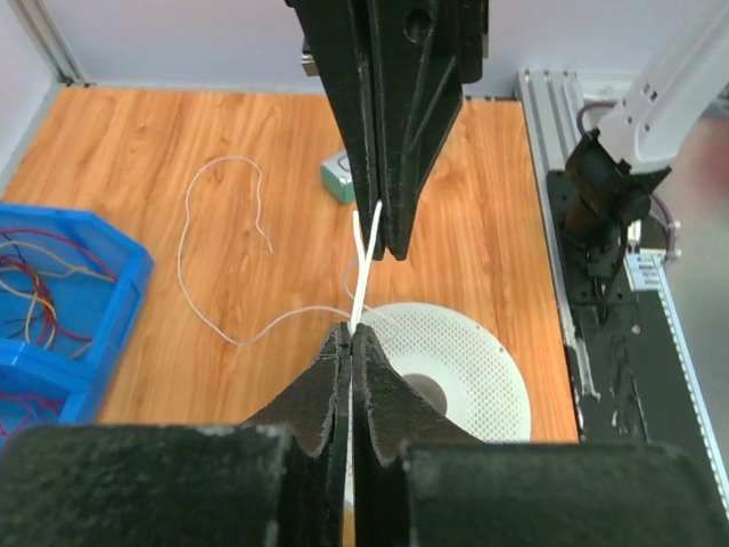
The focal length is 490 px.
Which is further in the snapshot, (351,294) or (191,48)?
(191,48)

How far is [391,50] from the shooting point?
6.06 inches

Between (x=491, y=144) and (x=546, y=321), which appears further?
(x=491, y=144)

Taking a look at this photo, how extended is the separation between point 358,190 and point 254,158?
538 mm

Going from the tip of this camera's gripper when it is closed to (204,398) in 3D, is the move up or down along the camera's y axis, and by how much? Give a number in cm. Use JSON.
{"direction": "down", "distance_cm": 10.9}

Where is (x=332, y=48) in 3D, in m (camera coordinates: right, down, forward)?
(-0.010, -0.072, 0.157)

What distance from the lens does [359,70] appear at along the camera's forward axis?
15.8cm

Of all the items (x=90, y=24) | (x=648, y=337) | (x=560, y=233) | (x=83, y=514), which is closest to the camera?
(x=83, y=514)

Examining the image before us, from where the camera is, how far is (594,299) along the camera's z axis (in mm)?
557

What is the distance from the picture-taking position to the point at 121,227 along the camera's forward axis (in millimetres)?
613

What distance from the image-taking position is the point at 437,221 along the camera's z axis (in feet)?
2.043

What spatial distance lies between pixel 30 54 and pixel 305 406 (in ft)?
2.893

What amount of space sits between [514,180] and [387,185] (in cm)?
53.2

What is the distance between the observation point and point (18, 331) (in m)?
0.527

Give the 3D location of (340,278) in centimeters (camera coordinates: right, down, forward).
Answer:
(-2.9, 0.6, 57.7)

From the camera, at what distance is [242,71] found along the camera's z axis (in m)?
0.792

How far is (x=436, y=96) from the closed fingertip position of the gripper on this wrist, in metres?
0.098

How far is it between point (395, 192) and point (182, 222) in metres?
0.506

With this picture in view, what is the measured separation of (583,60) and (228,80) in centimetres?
56.4

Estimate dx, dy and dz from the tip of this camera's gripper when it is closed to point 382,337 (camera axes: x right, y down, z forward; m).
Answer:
(0.020, 0.042, 0.317)

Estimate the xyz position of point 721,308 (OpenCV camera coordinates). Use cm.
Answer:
(40.3, 3.9, 55.6)

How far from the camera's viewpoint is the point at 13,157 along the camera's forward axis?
2.228 ft

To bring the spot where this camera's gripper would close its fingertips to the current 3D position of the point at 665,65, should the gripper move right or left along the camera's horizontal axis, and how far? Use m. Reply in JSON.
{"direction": "right", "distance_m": 0.256}

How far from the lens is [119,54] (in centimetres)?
77.3

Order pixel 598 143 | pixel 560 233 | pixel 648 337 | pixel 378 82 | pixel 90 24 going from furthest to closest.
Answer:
pixel 90 24
pixel 560 233
pixel 648 337
pixel 598 143
pixel 378 82

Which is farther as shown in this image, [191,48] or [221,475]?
[191,48]

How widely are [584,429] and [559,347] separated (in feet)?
0.291
